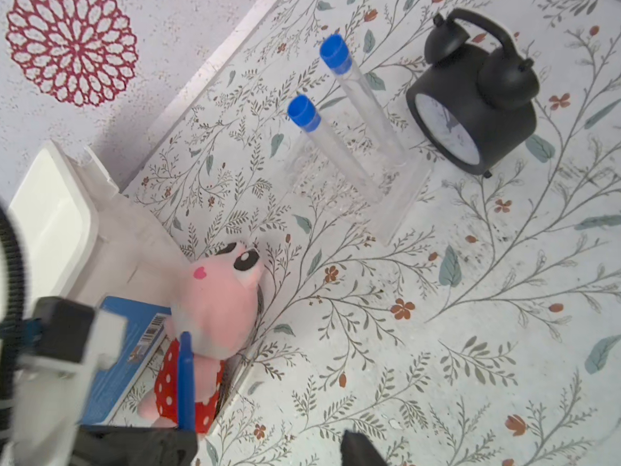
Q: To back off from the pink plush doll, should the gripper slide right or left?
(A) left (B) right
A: B
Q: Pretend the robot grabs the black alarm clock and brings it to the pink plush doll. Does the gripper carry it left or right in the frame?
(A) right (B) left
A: B
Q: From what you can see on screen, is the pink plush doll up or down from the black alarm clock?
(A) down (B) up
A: A
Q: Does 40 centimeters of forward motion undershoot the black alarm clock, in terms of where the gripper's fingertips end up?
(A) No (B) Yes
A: A
